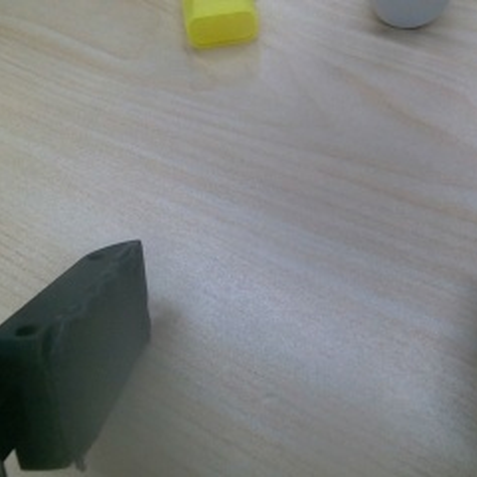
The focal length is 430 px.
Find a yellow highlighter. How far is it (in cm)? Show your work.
Position in the image: (221, 20)
Opposite edges: (185, 23), (257, 23)
Apparent span = 257 − 185 = 72 px
Actual span ≈ 2.3 cm
Depth = focal length × actual span ÷ apparent span = 430 × 2.3 ÷ 72 = 13.7 cm
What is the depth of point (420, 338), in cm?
10.0
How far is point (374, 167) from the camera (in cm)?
12.3
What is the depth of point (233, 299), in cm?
10.5
